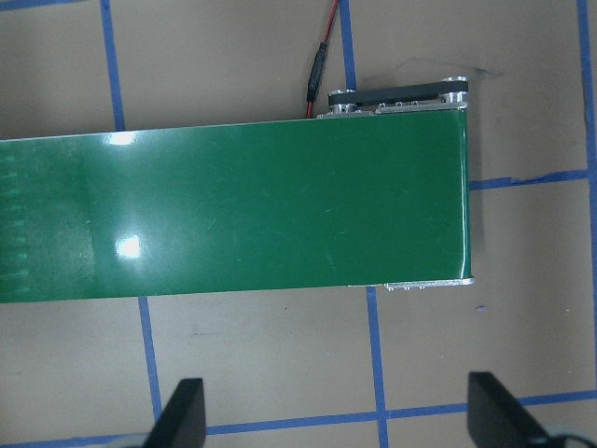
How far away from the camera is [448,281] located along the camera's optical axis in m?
0.39

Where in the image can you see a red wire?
(317, 78)

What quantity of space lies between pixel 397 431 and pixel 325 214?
270mm

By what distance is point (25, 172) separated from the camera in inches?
15.42

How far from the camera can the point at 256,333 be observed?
0.47 m

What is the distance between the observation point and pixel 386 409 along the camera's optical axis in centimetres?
47.6

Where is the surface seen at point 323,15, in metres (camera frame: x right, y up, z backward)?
(0.019, 0.209, -0.438)

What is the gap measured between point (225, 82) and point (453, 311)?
1.123 feet

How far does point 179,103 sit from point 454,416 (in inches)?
17.76

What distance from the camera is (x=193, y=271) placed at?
1.302 ft

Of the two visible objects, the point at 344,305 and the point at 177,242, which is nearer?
the point at 177,242

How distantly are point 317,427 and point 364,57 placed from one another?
0.40 metres

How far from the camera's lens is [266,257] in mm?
395

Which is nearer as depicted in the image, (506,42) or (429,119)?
(429,119)

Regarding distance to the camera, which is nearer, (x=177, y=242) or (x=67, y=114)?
(x=177, y=242)

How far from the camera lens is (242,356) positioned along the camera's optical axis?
47.3 centimetres

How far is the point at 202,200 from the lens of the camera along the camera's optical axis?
0.39 metres

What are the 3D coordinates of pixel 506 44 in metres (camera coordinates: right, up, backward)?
(0.207, 0.180, -0.438)
